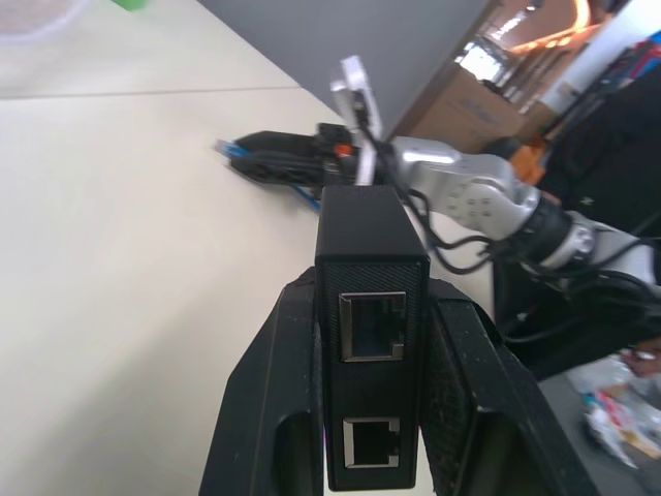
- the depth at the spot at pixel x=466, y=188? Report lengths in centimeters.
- 34.0 centimeters.
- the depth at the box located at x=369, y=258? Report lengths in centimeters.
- 7.1 centimeters.
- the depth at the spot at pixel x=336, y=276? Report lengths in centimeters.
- 7.2 centimeters.
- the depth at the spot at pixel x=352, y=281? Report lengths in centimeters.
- 7.2 centimeters.
